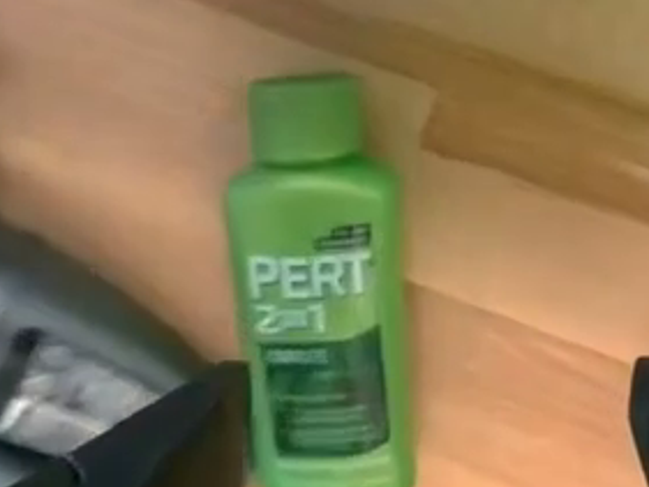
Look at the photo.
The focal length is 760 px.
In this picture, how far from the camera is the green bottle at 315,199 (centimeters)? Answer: Roughly 14.5 centimeters.
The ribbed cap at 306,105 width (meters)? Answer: 0.021 meters
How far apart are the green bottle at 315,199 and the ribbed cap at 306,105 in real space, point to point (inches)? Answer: The distance is about 0.7 inches.
